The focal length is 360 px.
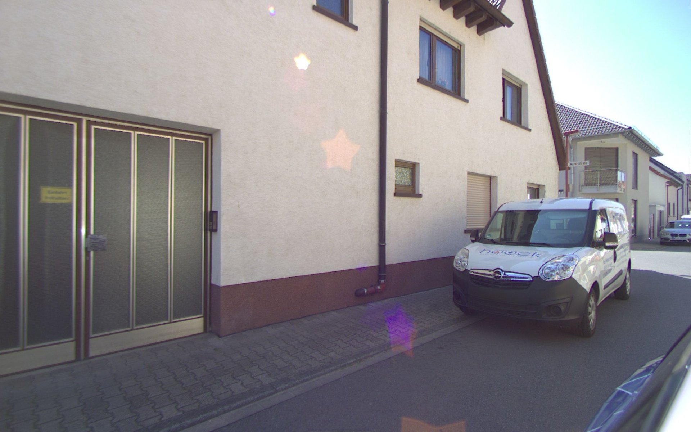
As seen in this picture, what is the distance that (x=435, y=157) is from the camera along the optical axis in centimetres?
740

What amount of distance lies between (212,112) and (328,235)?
2346mm

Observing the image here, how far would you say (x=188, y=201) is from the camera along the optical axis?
14.3ft

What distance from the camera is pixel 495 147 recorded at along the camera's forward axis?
30.1ft

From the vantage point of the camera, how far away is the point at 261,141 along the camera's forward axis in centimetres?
477

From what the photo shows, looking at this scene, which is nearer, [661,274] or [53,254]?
[53,254]

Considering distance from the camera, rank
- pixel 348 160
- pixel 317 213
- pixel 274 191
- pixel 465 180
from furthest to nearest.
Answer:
pixel 465 180
pixel 348 160
pixel 317 213
pixel 274 191

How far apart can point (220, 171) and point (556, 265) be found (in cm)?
435

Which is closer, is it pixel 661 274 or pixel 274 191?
pixel 274 191

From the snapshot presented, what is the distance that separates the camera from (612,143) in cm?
2055

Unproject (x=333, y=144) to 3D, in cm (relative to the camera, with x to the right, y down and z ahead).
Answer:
(-11, -101, 561)

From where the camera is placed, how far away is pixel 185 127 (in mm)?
4287

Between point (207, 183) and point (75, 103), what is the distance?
153 centimetres

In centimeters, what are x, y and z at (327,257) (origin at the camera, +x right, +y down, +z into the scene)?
(-20, 67, 551)

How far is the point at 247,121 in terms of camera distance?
4.63m

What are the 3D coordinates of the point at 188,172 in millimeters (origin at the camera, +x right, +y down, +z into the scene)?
(-1863, -464, 4377)

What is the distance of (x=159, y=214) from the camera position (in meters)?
4.18

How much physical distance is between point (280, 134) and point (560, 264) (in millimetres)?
3932

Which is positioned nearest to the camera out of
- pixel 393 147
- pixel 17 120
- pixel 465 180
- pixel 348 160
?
pixel 17 120

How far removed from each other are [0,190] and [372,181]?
15.4 ft

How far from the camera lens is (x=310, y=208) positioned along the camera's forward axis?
208 inches

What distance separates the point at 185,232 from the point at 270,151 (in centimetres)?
149

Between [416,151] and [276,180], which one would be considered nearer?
[276,180]
